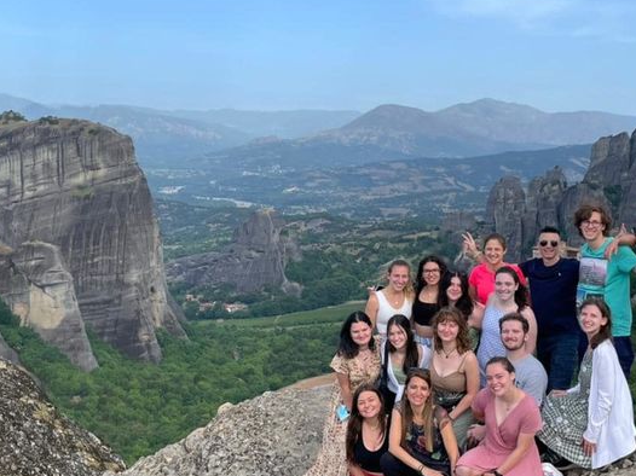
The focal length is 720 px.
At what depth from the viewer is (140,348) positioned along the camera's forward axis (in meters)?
56.0

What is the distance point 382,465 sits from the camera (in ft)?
26.5

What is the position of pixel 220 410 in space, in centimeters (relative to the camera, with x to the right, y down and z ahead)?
(-188, 334, 1414)

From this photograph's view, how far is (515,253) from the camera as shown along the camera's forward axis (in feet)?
235

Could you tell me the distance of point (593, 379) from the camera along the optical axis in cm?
760

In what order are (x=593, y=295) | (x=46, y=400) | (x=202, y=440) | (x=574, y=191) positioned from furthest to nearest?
(x=574, y=191), (x=46, y=400), (x=202, y=440), (x=593, y=295)

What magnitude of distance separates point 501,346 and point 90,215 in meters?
51.9

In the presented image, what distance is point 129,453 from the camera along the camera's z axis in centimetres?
3665

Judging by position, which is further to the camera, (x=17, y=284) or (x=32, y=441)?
(x=17, y=284)

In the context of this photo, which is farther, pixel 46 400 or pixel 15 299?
pixel 15 299

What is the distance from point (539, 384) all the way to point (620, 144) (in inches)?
3046

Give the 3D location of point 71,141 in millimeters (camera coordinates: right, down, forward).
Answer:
(-18874, -7416, 56162)

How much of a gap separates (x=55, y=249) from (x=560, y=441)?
45.5m

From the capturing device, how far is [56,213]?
183 ft

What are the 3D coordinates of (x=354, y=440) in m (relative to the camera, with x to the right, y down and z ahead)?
(0.43, 2.33, 8.31)

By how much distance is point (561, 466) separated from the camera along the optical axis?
8.33 m

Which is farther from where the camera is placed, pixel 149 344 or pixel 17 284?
pixel 149 344

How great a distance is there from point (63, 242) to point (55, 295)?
8.26m

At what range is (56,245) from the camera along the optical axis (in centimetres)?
5172

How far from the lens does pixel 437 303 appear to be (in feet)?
29.7

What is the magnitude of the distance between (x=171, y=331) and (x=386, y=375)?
55.2 m

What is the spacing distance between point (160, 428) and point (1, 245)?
1698 centimetres

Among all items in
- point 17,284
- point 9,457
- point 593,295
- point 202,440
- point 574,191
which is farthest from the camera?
point 574,191
